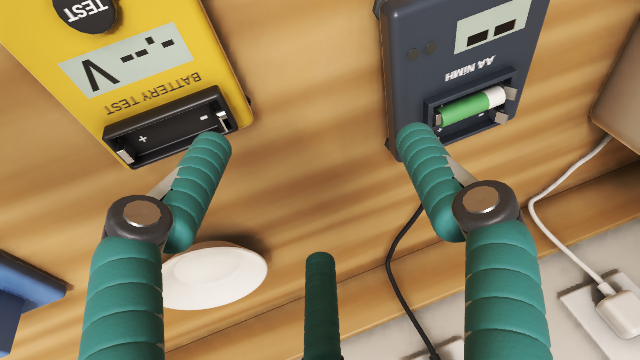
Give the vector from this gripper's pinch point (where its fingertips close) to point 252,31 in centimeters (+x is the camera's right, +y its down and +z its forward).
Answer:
(-3.7, -9.3, 6.3)

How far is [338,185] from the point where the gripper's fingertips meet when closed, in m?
0.187

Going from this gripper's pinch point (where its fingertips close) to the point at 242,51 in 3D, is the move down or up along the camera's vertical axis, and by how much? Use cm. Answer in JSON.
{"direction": "up", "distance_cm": 8.4}

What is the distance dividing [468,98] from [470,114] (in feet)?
0.038

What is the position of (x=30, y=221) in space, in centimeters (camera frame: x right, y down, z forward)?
(-20.4, 2.9, 23.8)

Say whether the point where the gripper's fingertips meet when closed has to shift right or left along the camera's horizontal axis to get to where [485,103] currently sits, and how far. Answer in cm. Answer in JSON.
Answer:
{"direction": "right", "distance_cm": 11.9}

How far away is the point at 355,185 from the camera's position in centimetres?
32.4

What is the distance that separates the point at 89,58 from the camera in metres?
0.157

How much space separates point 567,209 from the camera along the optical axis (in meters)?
0.460

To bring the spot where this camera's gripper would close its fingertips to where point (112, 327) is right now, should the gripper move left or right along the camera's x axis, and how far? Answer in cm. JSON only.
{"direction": "left", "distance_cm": 3.5}

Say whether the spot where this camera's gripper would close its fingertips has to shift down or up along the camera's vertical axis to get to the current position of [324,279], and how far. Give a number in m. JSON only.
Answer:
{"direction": "down", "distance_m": 0.034}

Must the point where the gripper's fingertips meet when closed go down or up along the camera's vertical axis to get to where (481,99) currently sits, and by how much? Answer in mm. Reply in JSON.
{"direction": "up", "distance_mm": 65}

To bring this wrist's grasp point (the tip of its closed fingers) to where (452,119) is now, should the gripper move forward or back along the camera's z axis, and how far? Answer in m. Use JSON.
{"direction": "forward", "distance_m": 0.111}

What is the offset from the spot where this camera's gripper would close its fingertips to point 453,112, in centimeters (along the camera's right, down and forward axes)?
(9.6, -5.6, 10.9)

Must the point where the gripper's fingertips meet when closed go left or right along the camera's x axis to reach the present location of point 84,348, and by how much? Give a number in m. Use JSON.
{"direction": "left", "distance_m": 0.039}

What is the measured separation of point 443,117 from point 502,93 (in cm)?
4.6

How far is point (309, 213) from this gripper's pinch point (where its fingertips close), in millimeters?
205

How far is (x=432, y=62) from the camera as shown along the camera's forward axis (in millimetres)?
218

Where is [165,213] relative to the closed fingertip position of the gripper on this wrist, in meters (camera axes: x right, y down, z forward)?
(-0.036, 0.000, -0.048)
